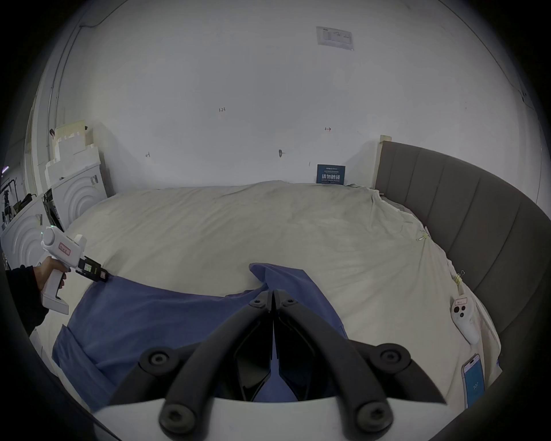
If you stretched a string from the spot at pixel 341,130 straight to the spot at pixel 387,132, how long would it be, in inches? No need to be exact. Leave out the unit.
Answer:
13
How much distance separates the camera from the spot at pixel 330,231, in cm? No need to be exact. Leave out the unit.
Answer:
47
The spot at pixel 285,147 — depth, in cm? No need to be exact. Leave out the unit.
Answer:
88
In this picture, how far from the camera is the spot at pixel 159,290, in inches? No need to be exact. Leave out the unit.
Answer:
11
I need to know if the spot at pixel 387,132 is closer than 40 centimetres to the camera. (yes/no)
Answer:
No.
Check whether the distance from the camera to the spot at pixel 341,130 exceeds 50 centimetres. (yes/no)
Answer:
Yes.
